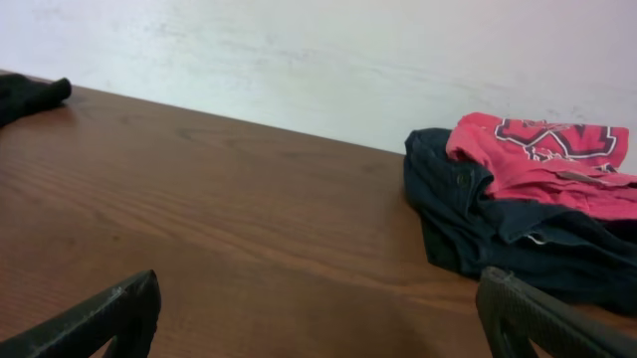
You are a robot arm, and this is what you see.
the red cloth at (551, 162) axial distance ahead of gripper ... 25.8 centimeters
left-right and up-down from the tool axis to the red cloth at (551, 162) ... Right by 25.9 centimeters, down by 6.0 centimeters
